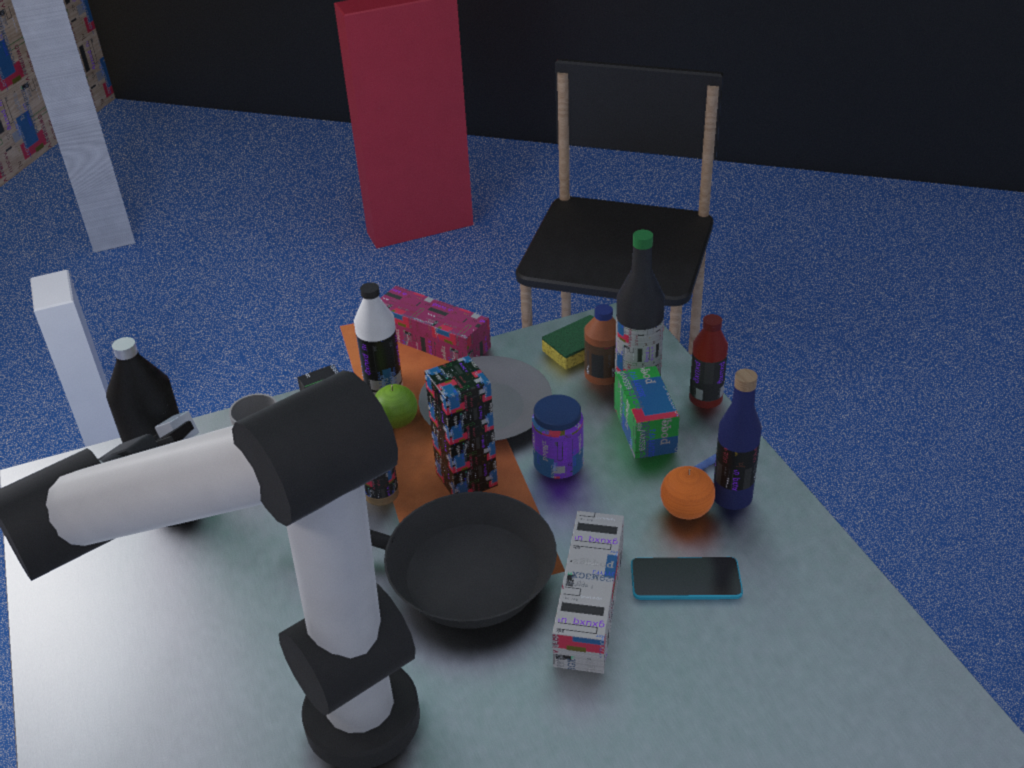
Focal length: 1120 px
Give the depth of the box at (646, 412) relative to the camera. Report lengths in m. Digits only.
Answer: 1.72
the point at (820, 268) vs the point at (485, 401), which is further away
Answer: point at (820, 268)
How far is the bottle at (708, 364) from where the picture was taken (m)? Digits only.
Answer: 1.78
